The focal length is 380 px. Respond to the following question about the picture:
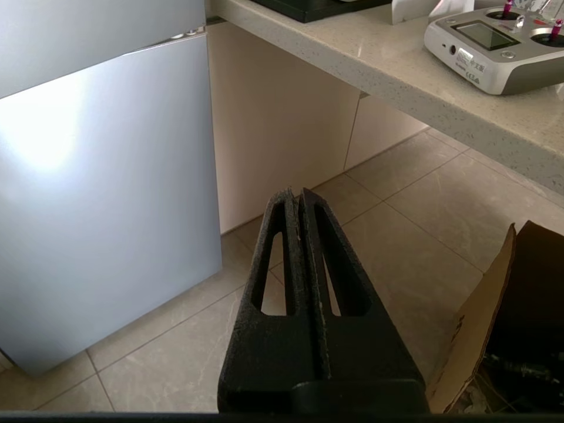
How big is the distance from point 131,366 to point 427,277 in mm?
1019

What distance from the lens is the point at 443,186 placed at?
1730 millimetres

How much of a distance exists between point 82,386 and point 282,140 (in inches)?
36.32

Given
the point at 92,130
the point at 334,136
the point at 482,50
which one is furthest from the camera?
the point at 334,136

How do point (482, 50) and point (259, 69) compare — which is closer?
point (482, 50)

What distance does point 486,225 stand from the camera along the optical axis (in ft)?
5.181

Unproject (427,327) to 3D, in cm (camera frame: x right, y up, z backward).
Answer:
(46.2, -37.0, -122.6)

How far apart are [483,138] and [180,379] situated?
95.3cm

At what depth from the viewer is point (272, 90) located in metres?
1.082

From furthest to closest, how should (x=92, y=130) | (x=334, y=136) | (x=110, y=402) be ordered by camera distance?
(x=334, y=136) → (x=110, y=402) → (x=92, y=130)

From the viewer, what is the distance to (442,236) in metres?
1.515

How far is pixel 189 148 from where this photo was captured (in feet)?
2.871

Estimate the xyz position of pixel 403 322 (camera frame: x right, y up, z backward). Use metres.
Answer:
(0.386, -0.355, -1.227)

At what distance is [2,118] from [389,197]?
4.627 ft

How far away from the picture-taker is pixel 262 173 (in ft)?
4.177

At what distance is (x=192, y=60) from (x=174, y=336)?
31.01 inches

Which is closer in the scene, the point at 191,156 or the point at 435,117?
the point at 435,117

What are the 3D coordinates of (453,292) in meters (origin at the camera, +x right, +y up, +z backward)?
(0.590, -0.281, -1.331)

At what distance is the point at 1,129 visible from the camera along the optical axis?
59.1 centimetres

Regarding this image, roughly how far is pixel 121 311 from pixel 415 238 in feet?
3.569

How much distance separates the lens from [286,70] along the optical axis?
107.9 centimetres

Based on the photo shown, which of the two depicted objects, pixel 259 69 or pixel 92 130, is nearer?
pixel 92 130

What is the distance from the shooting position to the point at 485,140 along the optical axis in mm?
472
